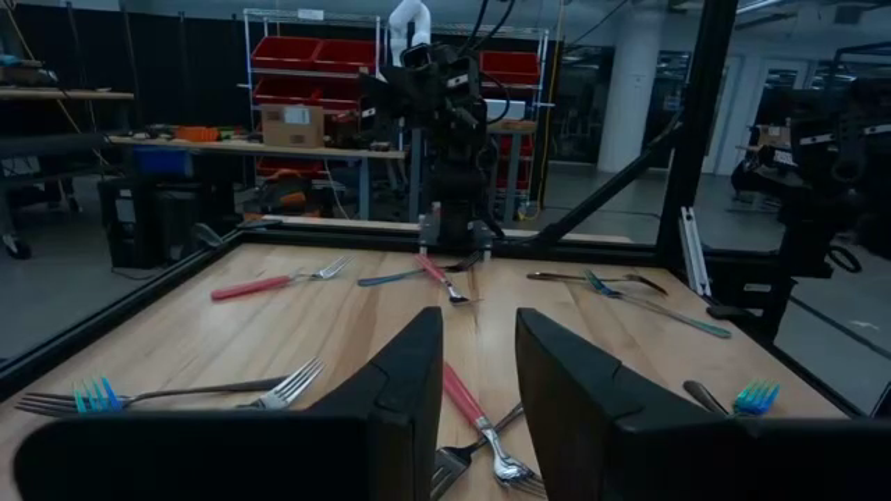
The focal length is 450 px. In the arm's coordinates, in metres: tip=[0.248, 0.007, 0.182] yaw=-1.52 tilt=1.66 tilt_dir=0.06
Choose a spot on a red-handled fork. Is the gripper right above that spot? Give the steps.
Red-handled fork: at (515, 475)
Spot straight below the gripper: below the picture
Error right in the picture ≈ 0.048 m
Error up in the picture ≈ 0.164 m
Picture right, in the arm's axes = (cos(yaw), sin(yaw)) = (cos(-1.52), sin(-1.52)) = (0.051, -0.999)
Picture up, in the arm's axes = (-sin(yaw), cos(yaw)) = (0.999, 0.051)
Move = error right × picture right + error up × picture up = 0.048 × (0.051, -0.999) + 0.164 × (0.999, 0.051) = (0.166, -0.040) m
New position = tip + move = (0.248, 0.007) + (0.166, -0.040) = (0.414, -0.033) m
Distance to move = √(0.166² + (-0.040)²) = 0.171 m
Lined up (within 0.02 m)? 0.171 ≥ 0.02, so no
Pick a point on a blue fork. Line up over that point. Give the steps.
Blue fork: at (756, 397)
Spot straight below the gripper: below the picture
Error right in the picture ≈ 0.282 m
Error up in the picture ≈ 0.261 m
Picture right, in the arm's axes = (cos(yaw), sin(yaw)) = (cos(-1.52), sin(-1.52)) = (0.051, -0.999)
Picture up, in the arm's axes = (-sin(yaw), cos(yaw)) = (0.999, 0.051)
Move = error right × picture right + error up × picture up = 0.282 × (0.051, -0.999) + 0.261 × (0.999, 0.051) = (0.275, -0.268) m
New position = tip + move = (0.248, 0.007) + (0.275, -0.268) = (0.523, -0.261) m
Distance to move = √(0.275² + (-0.268)²) = 0.384 m
Lined up to begin with (within 0.02 m)? 0.384 ≥ 0.02, so no
